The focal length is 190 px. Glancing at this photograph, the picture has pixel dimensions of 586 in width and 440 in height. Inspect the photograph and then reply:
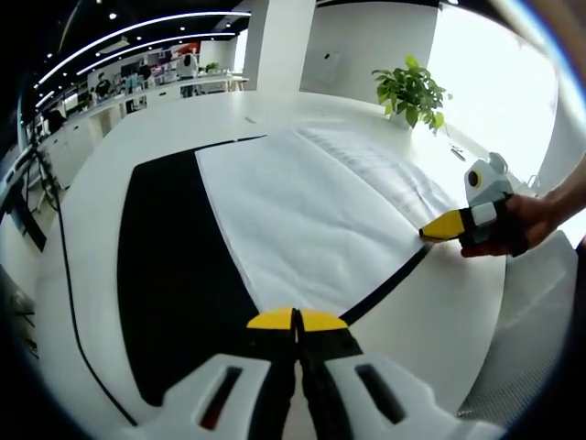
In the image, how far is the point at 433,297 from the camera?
14.2 centimetres

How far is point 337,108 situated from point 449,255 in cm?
72.1

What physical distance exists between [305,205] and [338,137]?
0.24m

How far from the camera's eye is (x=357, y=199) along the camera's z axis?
0.22 m

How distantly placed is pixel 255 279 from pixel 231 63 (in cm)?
658.0

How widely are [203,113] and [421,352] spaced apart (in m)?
0.65

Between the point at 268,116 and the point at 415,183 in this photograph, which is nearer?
the point at 415,183

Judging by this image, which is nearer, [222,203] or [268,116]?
[222,203]

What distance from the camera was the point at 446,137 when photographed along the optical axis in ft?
3.82

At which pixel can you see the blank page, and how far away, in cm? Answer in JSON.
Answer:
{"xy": [302, 211], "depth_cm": 19.4}

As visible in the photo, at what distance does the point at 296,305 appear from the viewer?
0.13 meters

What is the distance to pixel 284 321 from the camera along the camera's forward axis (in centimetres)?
8.9

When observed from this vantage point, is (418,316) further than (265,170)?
No

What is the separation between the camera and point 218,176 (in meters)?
0.23

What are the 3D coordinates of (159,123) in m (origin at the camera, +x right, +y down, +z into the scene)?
(-0.380, -0.270, 0.390)

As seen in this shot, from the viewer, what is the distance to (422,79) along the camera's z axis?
0.55 meters

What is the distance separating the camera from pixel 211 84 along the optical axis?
2915 mm

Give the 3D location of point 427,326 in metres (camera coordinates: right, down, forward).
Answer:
(0.114, 0.093, 0.120)
